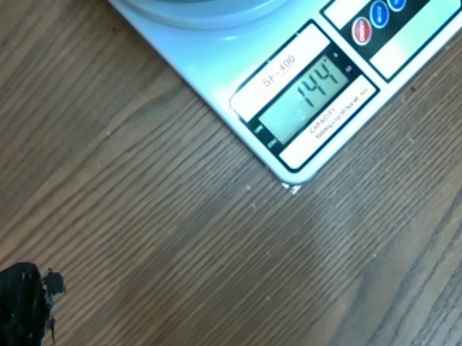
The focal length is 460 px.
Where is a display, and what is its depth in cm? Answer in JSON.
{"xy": [313, 90], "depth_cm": 25.4}
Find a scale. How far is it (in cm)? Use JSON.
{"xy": [296, 54], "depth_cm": 25.5}
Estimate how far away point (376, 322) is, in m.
0.252
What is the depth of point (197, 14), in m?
0.241
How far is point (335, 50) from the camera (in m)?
0.256
